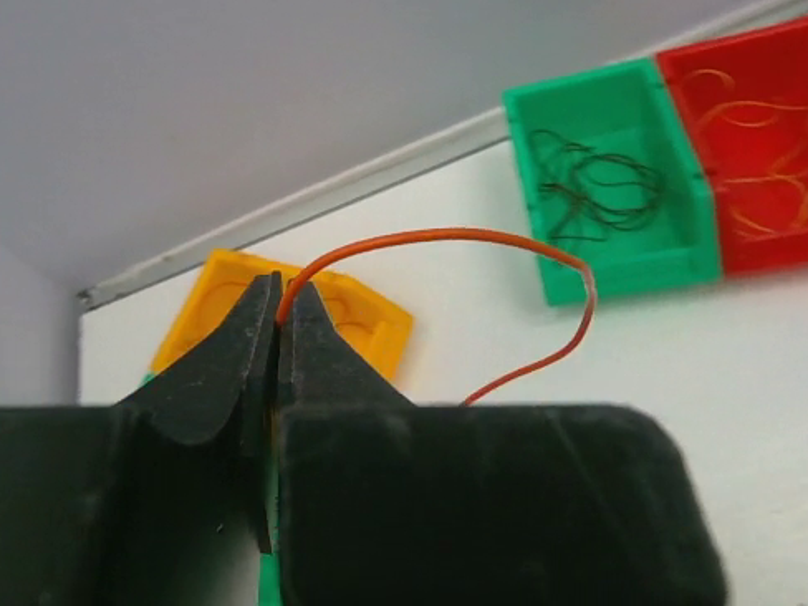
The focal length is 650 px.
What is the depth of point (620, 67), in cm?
52.3
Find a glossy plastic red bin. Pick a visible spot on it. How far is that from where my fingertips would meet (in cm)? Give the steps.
Where the fingertips would meet: at (285, 288), depth ≈ 14.9 cm
Glossy plastic red bin: at (754, 93), depth ≈ 52.0 cm
Forward = object depth - fingertip depth = 52.0 - 14.9 = 37.1 cm
Right of the fingertips ≈ 36.5 cm
Down from the fingertips ≈ -11.7 cm
Total distance = √(forward² + right² + down²) = √(37.1² + 36.5² + (-11.7)²) = 53.3 cm
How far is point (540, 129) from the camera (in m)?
0.58
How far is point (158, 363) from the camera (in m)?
0.53
